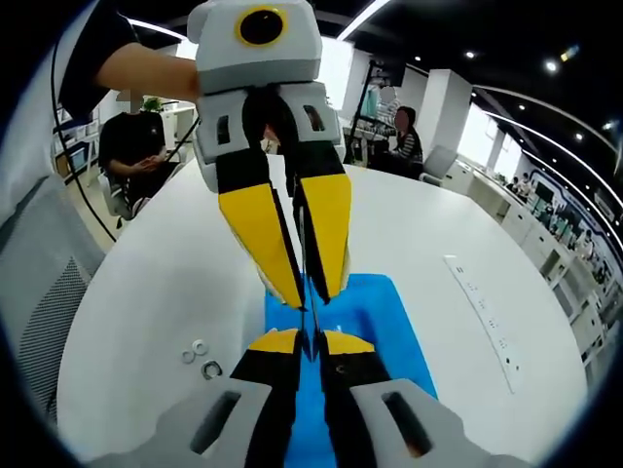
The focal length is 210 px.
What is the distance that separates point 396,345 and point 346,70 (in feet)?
14.786

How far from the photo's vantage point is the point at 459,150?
11.722 feet

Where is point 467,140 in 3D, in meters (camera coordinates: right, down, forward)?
(3.666, -2.296, 3.419)

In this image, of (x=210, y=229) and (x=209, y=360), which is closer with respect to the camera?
(x=209, y=360)

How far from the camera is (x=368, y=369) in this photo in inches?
2.66

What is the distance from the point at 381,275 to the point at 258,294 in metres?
0.130

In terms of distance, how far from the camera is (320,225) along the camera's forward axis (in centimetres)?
7.4

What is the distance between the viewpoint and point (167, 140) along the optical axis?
2.460m

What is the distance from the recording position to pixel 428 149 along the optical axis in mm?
3168

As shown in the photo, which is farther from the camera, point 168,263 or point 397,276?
point 397,276

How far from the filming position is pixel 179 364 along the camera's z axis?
0.129 metres

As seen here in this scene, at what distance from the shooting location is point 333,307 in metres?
0.207

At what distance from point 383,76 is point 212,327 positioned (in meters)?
1.950

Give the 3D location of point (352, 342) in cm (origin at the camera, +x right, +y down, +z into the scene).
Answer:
(2.0, 5.2, 9.1)

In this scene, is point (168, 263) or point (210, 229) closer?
point (168, 263)

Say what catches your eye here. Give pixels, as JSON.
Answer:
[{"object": "tweezers", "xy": [305, 258]}]

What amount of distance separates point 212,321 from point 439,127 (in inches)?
167.24

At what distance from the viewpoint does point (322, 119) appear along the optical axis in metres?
0.095
